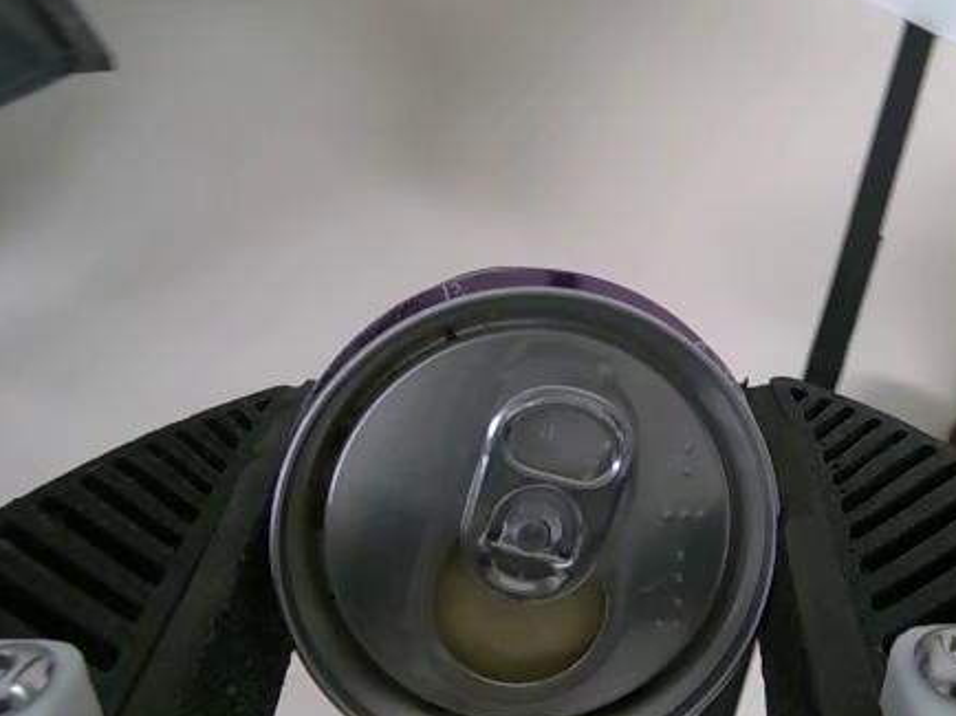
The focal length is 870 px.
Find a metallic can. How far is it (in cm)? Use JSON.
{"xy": [525, 518], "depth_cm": 9.3}
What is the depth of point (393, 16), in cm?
39.9
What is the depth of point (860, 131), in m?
0.436
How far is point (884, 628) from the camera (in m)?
0.074
